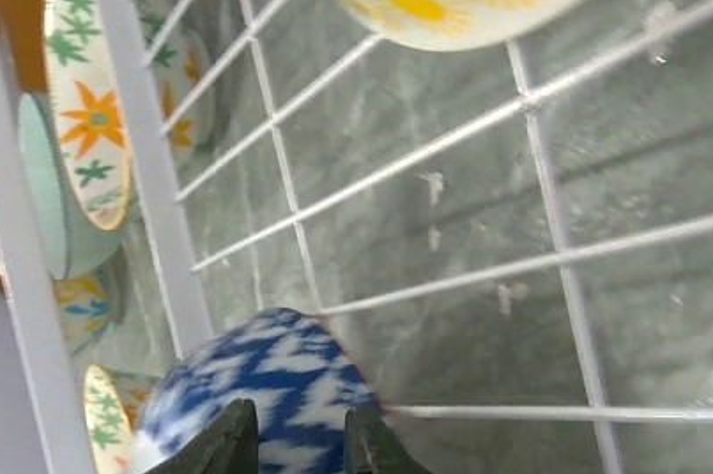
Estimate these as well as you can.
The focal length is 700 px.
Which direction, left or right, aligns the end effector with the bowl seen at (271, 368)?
left
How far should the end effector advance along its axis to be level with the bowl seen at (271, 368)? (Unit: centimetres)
1.5
